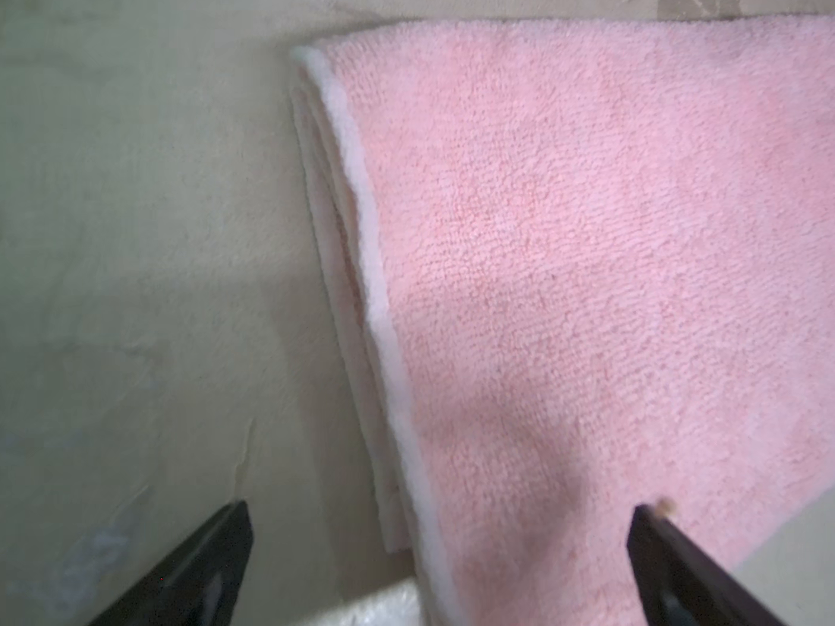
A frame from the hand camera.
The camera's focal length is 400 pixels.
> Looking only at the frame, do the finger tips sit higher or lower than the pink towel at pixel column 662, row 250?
Lower
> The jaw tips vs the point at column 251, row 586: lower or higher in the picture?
Higher
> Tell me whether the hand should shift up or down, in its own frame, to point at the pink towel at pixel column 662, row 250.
Up
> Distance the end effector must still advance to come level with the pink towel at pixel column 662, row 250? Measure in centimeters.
6.0 centimeters
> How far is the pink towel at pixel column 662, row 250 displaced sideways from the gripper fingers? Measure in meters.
Right by 0.077 meters
